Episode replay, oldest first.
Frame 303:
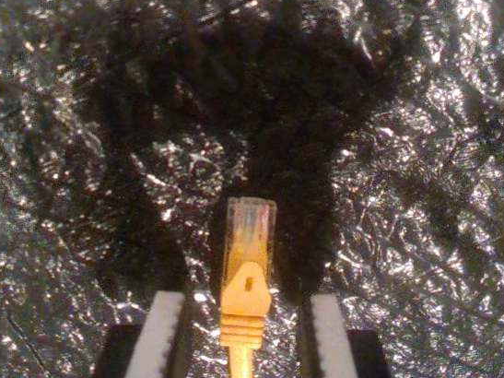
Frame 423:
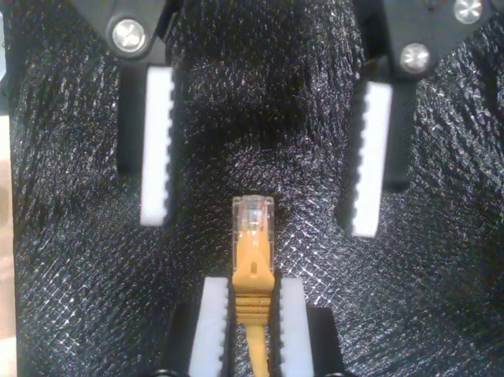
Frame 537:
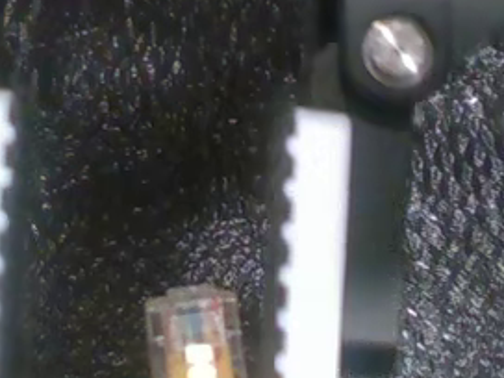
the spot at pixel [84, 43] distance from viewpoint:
49.7 cm
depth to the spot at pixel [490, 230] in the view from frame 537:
48.6 cm
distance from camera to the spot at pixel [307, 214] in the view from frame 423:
46.7 cm
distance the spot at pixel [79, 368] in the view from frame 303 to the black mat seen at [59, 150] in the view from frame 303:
6.2 cm
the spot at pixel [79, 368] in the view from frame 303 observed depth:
14.9 cm
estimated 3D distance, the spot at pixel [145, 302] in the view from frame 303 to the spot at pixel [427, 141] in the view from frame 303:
7.9 cm
